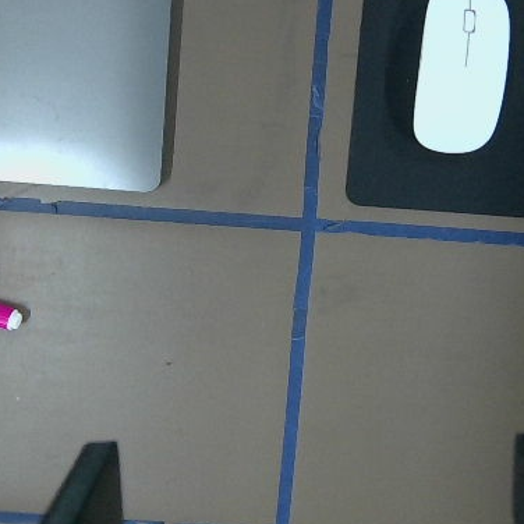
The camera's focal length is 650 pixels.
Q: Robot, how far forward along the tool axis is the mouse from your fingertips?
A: 28.3 centimeters.
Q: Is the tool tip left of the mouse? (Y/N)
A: Y.
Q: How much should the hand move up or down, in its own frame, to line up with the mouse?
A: 13.8 centimeters up.
